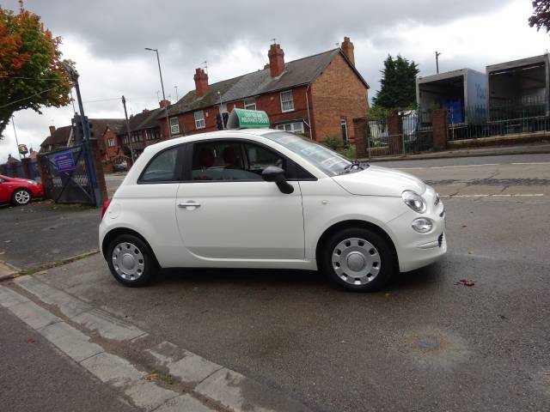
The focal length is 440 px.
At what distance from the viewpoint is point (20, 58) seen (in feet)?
67.1

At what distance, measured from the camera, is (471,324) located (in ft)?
11.1

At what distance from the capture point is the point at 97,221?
10281 millimetres

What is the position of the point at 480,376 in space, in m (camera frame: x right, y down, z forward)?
(1.28, 1.06, 2.73)

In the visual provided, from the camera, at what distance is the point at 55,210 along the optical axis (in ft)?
44.8

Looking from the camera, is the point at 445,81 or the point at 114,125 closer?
the point at 445,81

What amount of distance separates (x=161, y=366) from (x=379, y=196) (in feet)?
7.65

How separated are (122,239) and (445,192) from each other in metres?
7.16

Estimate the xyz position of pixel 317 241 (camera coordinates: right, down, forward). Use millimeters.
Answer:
(404, 339, 4164)

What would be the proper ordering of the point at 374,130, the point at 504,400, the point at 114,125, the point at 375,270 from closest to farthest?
1. the point at 504,400
2. the point at 375,270
3. the point at 374,130
4. the point at 114,125

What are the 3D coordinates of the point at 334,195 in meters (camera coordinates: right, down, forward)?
(0.56, -0.10, 4.09)

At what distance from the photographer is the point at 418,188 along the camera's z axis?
429cm

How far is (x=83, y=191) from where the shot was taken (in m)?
13.8

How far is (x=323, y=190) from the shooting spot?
4.13 m

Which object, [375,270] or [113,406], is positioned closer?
[113,406]

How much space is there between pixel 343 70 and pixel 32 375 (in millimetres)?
41009

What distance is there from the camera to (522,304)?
11.8ft

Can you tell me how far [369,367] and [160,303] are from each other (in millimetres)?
2478

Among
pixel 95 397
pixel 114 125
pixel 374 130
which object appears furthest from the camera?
pixel 114 125

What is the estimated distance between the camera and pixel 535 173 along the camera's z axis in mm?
10555

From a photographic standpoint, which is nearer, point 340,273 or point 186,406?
point 186,406

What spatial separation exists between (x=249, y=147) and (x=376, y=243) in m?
1.62

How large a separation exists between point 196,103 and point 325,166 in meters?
45.7
